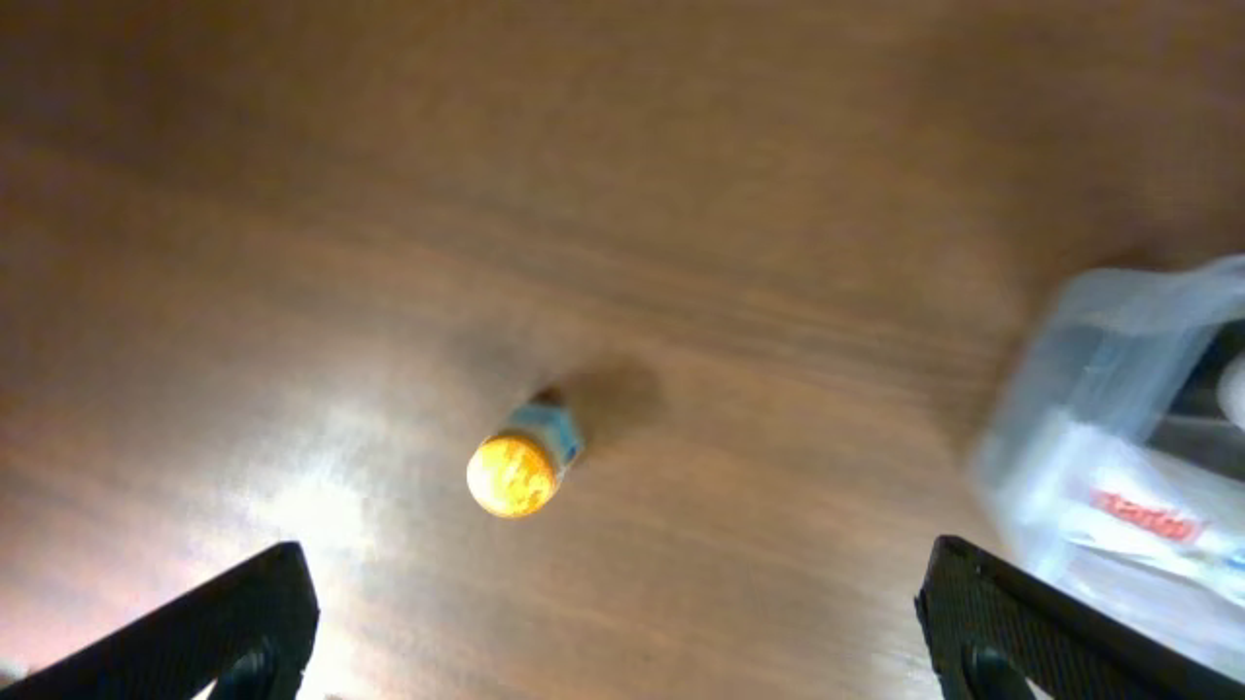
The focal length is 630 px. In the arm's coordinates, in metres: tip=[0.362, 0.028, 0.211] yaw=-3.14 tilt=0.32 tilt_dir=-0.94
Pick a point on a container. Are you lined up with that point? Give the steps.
Container: at (1109, 467)
Spot straight below the gripper: (711, 335)
Error right in the picture ≈ 0.172 m
Error up in the picture ≈ -0.046 m
Picture right, in the arm's axes = (cos(yaw), sin(yaw)) = (cos(-3.14), sin(-3.14)) = (-1.000, -0.002)
Picture up, in the arm's axes = (-sin(yaw), cos(yaw)) = (0.002, -1.000)
Move = error right × picture right + error up × picture up = 0.172 × (-1.000, -0.002) + (-0.046) × (0.002, -1.000) = (-0.172, 0.046) m
Target = tip + move = (0.362, 0.028) + (-0.172, 0.046) = (0.190, 0.074) m
Distance to move = √((-0.172)² + 0.046²) = 0.178 m
Lined up (within 0.02 m)? 0.178 ≥ 0.02, so no
